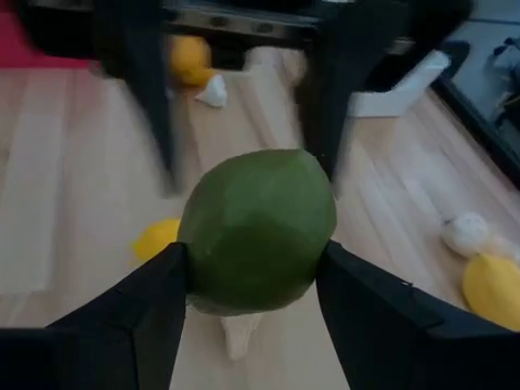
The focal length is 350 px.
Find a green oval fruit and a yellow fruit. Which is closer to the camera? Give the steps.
Green oval fruit: at (257, 225), depth ~ 9.0 cm
Yellow fruit: at (501, 290), depth ~ 28.6 cm
Comparison: 9.0 < 28.6
Closer: green oval fruit
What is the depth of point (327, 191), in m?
0.098
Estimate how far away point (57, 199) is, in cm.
31.5
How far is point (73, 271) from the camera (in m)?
0.277
